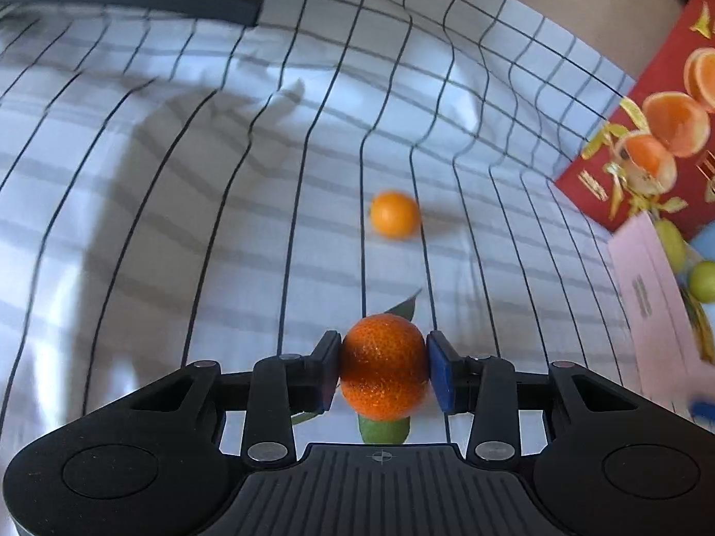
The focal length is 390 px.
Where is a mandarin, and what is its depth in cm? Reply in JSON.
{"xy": [395, 214], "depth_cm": 24.9}
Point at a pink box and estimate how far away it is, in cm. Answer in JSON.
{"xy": [676, 374], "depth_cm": 24.7}
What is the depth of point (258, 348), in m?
0.184
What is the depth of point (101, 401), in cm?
12.8
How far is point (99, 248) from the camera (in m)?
0.147
